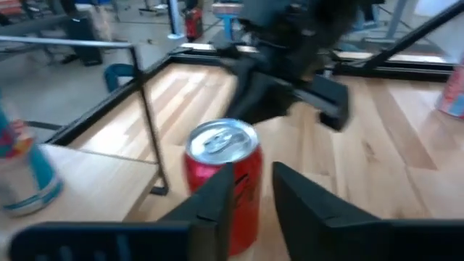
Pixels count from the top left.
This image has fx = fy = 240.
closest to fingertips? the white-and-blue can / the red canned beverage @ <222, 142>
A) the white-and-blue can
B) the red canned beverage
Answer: B) the red canned beverage
